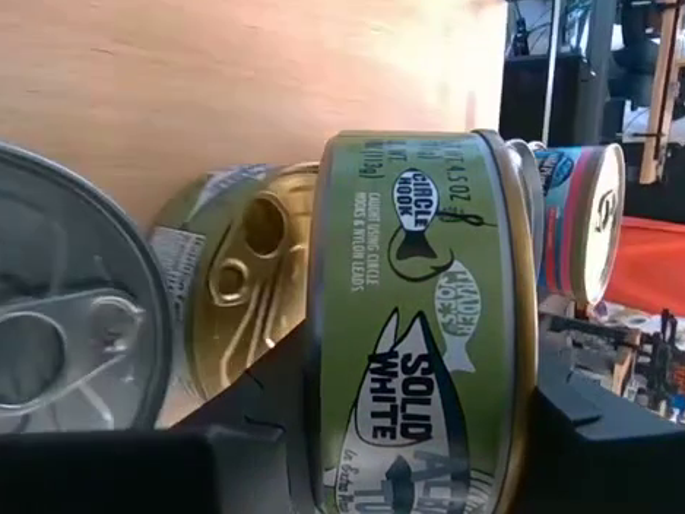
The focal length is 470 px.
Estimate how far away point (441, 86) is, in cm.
26.8
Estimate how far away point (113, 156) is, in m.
0.131
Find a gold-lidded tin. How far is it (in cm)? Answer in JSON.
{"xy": [424, 279], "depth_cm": 7.8}
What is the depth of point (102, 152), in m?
0.129
